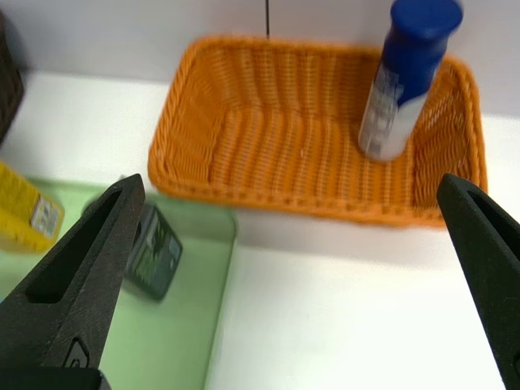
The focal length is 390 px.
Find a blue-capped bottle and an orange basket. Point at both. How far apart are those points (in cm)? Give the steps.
Blue-capped bottle: pixel (426, 11), depth ≈ 27.2 cm
Orange basket: pixel (254, 149), depth ≈ 44.3 cm
Gap in the image plane ≈ 14.3 cm
Depth gap = 44.3 − 27.2 = 17.1 cm
Straight-line distance = √(gap in the image plane² + depth gap²) = √(14.3² + 17.1²) = 22.3 cm
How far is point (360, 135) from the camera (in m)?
0.405
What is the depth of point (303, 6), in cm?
37.3
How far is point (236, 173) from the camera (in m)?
0.427
